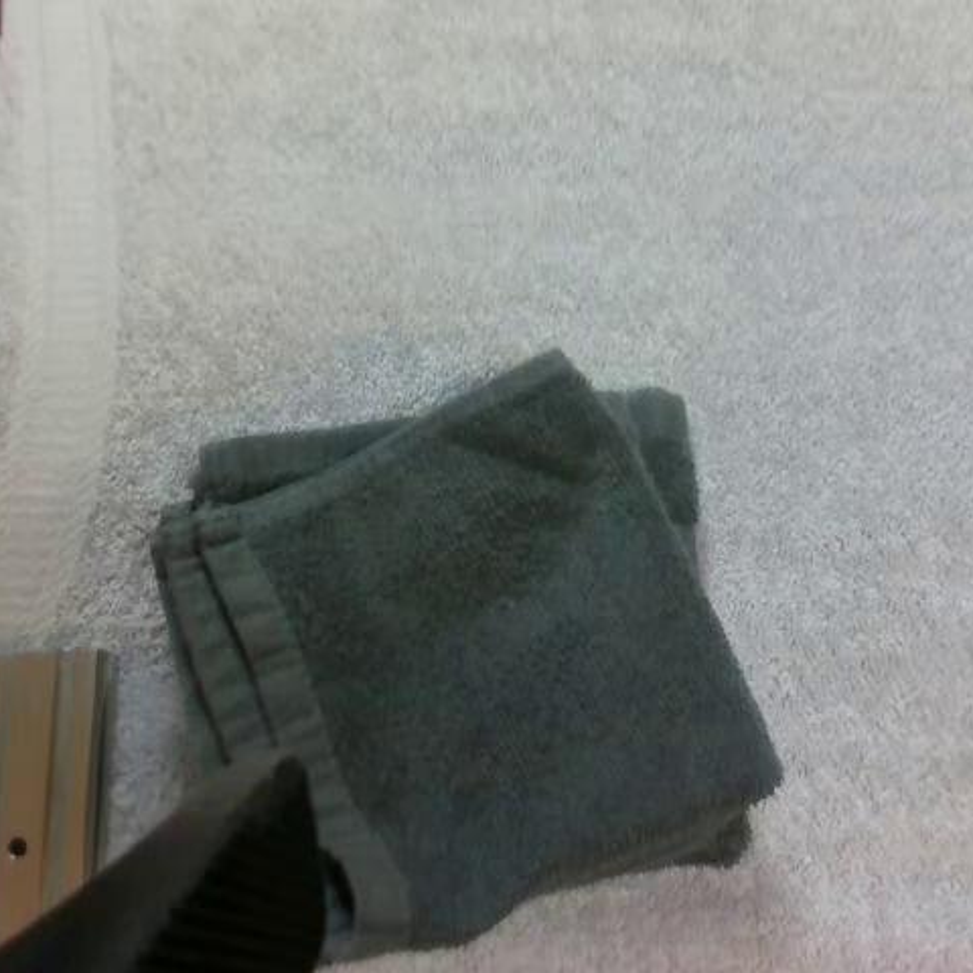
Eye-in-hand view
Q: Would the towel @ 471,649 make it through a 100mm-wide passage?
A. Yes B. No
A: B. No
